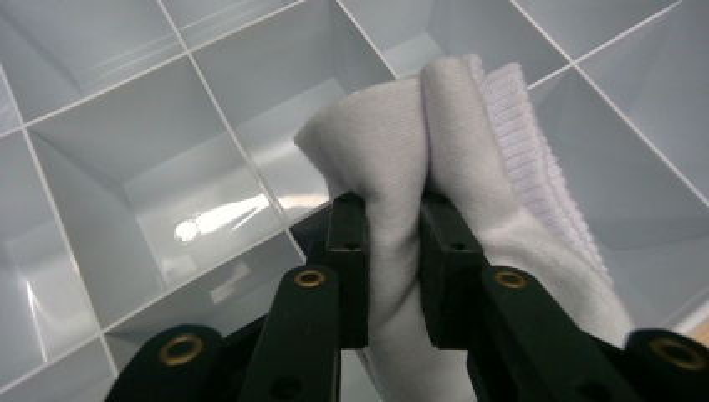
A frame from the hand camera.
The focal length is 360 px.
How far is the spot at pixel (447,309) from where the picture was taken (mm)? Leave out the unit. 84
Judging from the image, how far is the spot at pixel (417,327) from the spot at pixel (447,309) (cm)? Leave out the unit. 2.6
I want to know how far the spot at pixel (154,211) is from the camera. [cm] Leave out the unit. 24.9
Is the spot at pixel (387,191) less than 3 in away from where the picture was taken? Nope.
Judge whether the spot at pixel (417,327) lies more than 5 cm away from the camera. Yep.
